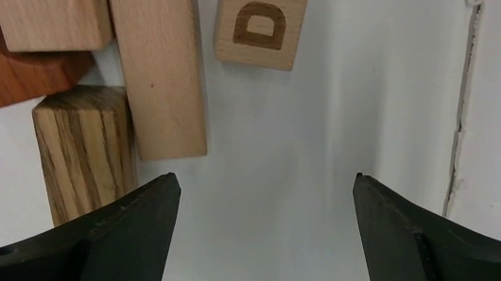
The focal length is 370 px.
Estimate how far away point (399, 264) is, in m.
0.096
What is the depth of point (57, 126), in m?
0.137
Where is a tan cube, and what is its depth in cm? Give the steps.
Pixel: (260, 13)
Edge pixels: (218, 15), (299, 30)
Size in the image = √((299 - 218)² + (30 - 15)²) = 82 px
Real size ≈ 3.0 cm
Distance = focal length × real size / size in the image = 370 × 3.0 / 82 = 13.5 cm
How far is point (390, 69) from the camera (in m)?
0.181
